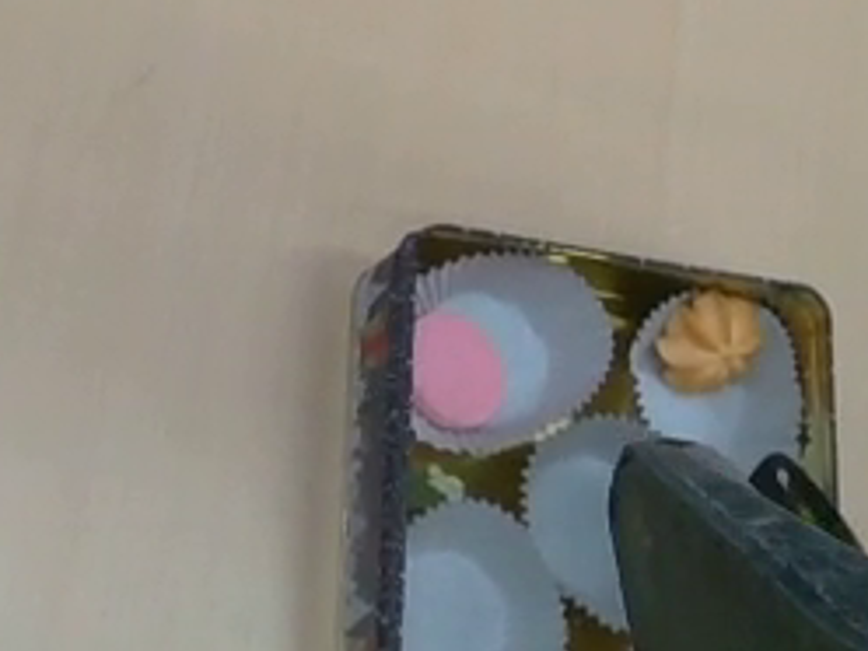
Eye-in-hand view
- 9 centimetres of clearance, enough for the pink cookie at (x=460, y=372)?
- Yes.
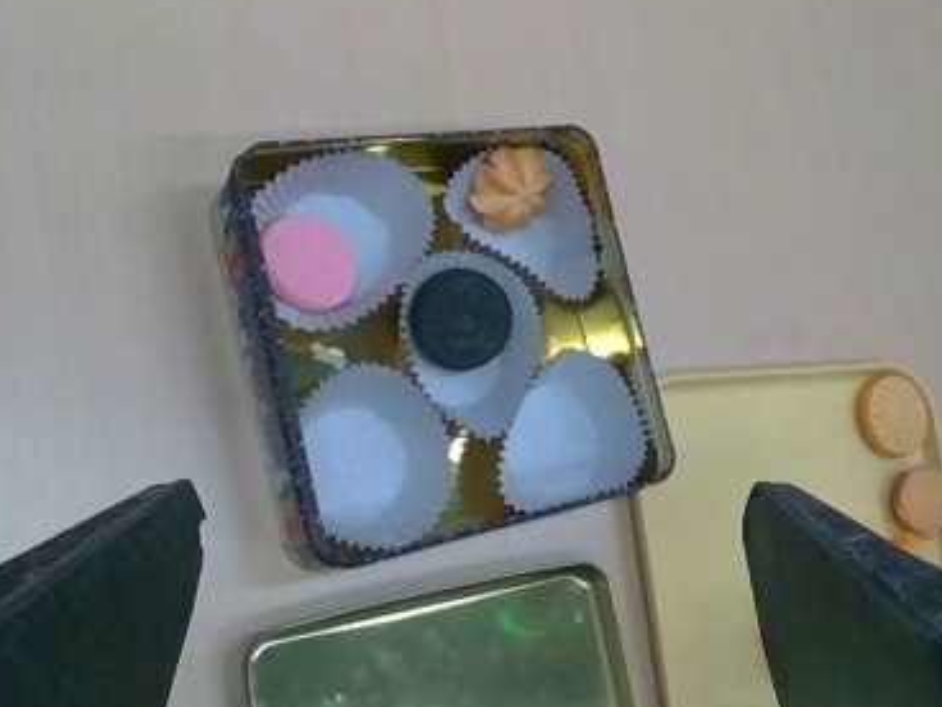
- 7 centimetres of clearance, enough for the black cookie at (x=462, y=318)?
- Yes.
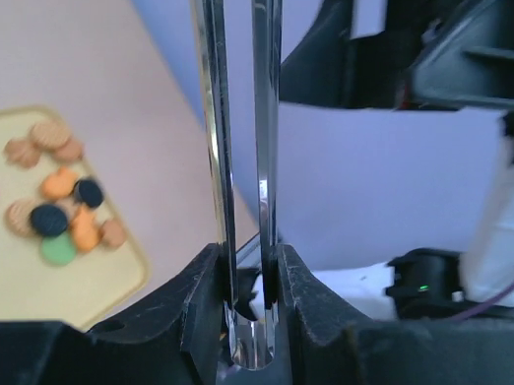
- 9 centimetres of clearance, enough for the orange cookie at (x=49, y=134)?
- Yes.
